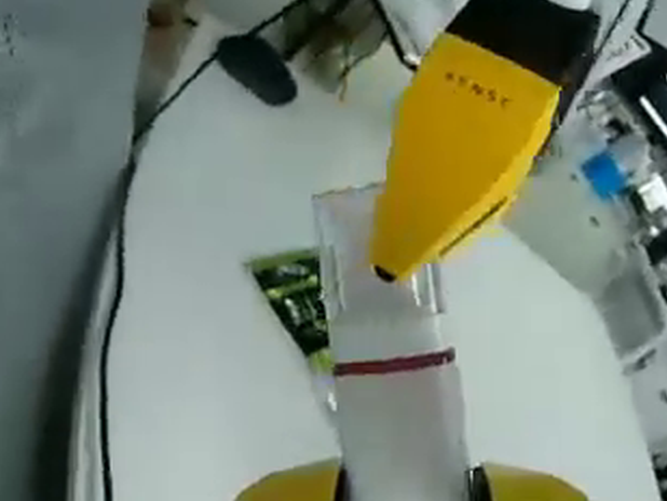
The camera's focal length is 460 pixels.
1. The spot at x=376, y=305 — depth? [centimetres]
About 10.2 cm.
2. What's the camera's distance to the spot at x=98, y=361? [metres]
About 0.214 m.
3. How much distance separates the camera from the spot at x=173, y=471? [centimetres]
About 20.9 cm.
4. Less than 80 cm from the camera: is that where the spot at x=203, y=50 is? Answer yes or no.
Yes.
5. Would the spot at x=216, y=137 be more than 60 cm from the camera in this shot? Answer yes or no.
No.
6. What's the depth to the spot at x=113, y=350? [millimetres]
About 223 mm.
